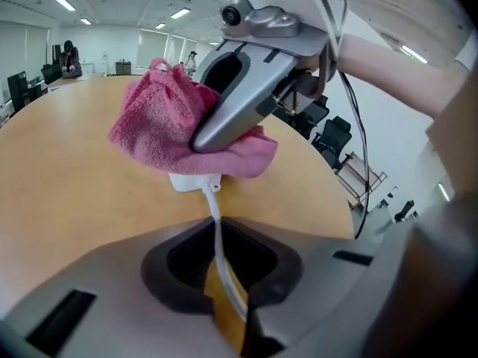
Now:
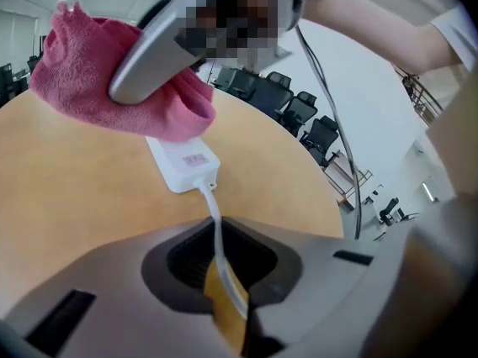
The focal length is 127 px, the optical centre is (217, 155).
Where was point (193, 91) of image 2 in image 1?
moved
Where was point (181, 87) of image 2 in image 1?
moved
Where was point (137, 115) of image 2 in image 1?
moved
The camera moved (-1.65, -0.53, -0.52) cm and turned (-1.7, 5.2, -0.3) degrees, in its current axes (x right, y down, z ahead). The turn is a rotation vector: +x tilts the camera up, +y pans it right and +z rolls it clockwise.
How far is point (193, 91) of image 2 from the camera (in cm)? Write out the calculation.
Match in image 1: it moved, so can't triangulate
Depth: about 11.3 cm
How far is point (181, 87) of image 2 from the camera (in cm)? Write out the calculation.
Match in image 1: it moved, so can't triangulate
Depth: about 10.8 cm
